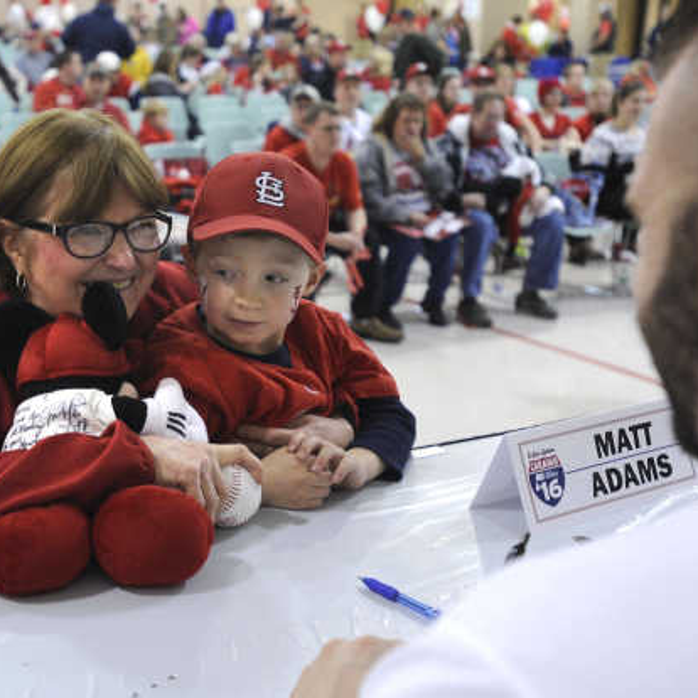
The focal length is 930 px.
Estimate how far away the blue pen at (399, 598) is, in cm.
113.4
